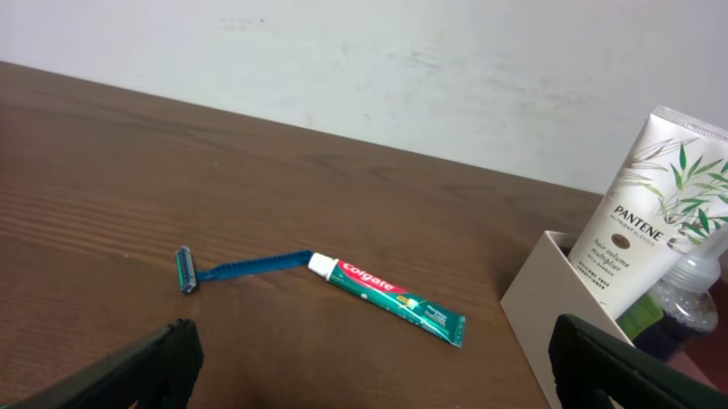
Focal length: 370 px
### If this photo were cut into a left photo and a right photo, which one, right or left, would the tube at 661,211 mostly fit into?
Right

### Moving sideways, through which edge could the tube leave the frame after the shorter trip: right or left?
Right

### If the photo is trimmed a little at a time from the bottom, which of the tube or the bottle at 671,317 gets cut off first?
The bottle

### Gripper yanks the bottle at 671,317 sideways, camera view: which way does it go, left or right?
Left

